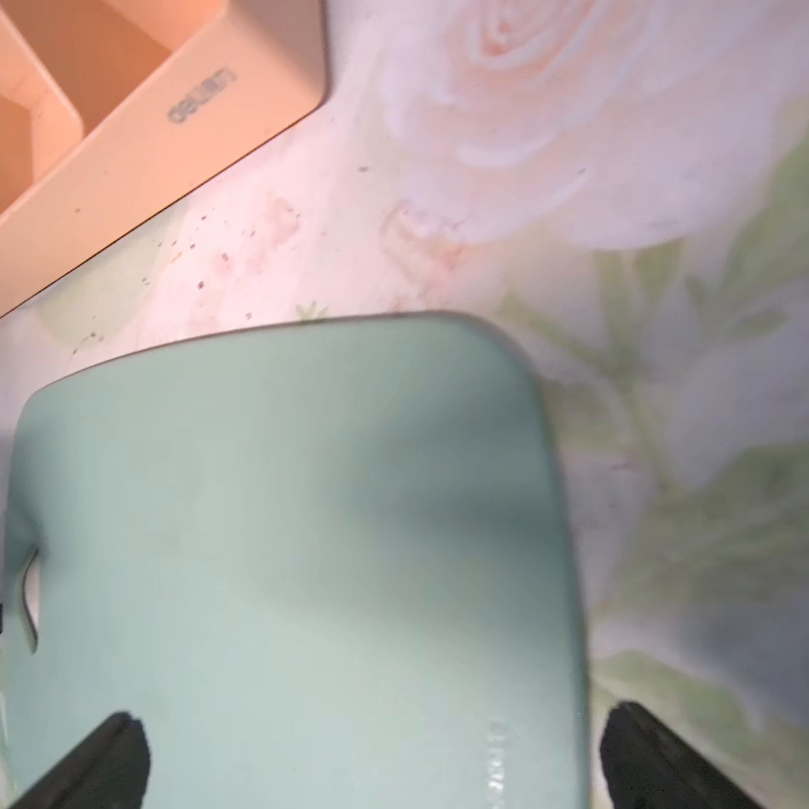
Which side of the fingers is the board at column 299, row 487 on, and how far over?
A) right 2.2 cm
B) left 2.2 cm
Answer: B
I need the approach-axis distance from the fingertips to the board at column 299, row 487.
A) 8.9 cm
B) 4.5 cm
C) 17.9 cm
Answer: A
